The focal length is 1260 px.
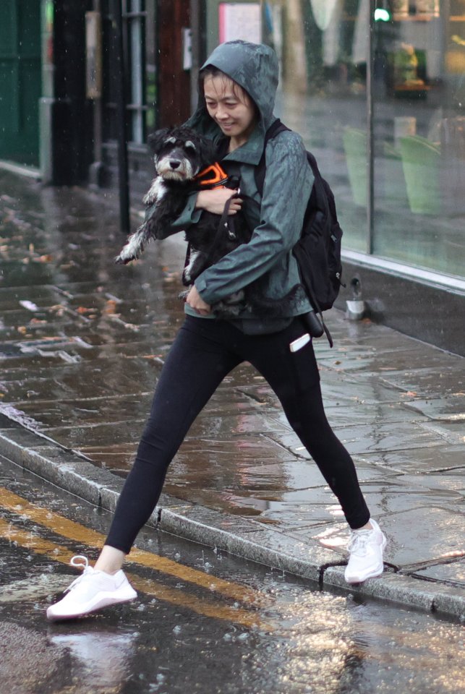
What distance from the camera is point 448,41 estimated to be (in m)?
9.20

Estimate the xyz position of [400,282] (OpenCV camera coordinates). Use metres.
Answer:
(1.25, -0.48, 9.34)

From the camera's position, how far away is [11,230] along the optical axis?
1483 cm

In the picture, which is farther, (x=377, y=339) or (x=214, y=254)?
(x=377, y=339)

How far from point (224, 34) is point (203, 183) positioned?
30.1 ft

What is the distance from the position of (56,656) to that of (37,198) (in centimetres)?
1481

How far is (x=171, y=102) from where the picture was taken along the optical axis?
52.0 feet

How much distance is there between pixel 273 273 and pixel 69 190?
1532cm

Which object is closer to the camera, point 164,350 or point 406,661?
point 406,661

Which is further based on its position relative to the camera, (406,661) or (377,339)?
(377,339)

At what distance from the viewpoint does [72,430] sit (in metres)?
6.89

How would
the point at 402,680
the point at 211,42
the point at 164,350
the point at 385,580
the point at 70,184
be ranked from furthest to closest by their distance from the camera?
1. the point at 70,184
2. the point at 211,42
3. the point at 164,350
4. the point at 385,580
5. the point at 402,680

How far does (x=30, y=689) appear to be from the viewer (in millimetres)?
3816

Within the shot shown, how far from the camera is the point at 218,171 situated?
14.1 feet

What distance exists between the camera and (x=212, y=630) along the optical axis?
4277mm

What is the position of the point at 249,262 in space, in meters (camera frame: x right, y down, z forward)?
(0.06, -0.28, 4.16)

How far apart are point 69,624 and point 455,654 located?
131 cm

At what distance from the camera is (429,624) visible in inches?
171

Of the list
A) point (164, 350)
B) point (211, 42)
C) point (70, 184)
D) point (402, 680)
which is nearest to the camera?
point (402, 680)

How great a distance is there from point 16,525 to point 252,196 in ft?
6.78

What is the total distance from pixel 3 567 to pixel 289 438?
2131 mm

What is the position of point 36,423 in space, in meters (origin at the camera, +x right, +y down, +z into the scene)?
(-1.10, 0.43, 7.03)

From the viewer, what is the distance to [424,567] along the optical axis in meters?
4.73
